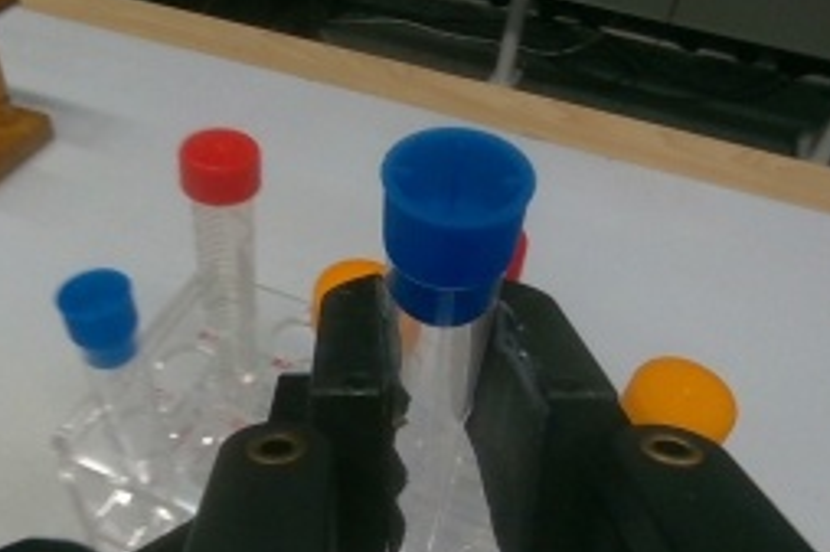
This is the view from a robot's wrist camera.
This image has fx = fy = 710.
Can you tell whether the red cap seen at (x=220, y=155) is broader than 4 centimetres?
no
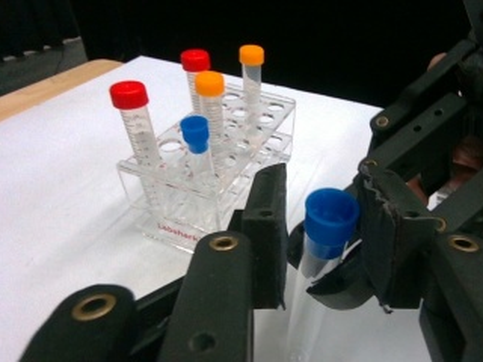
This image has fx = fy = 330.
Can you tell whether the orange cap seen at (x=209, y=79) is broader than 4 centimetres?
no
